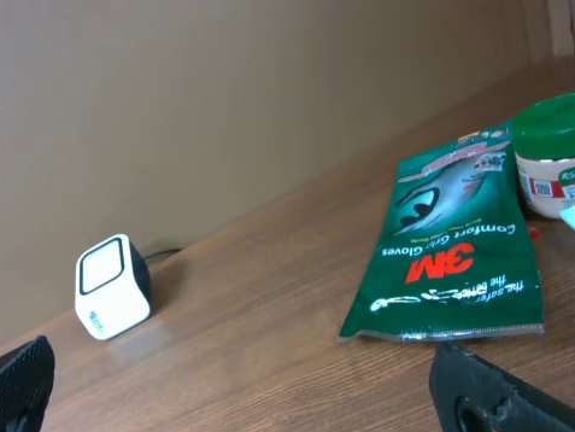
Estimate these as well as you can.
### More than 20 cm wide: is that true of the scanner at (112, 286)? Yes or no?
no

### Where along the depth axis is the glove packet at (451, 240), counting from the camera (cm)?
It's about 33.1 cm away.

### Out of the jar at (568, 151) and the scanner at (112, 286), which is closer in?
Going with the jar.

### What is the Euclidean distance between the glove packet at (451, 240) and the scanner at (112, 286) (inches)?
Around 15.5 in, point to point.

